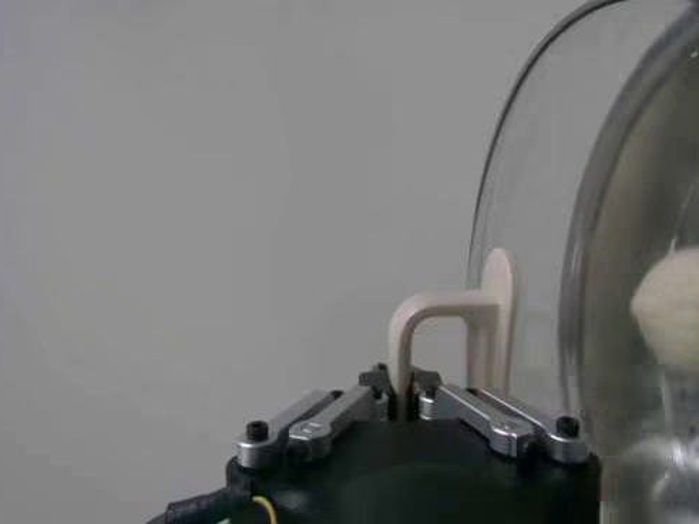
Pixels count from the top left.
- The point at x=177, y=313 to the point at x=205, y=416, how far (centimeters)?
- Around 12.7 centimeters.
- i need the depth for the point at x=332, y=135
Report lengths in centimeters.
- Around 52.9 centimeters.
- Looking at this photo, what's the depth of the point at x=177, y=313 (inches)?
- Around 22.1 inches.
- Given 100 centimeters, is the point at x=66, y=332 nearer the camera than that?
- Yes.
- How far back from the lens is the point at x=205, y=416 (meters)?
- Around 0.565 meters.
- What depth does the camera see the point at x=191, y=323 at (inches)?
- Around 22.1 inches.
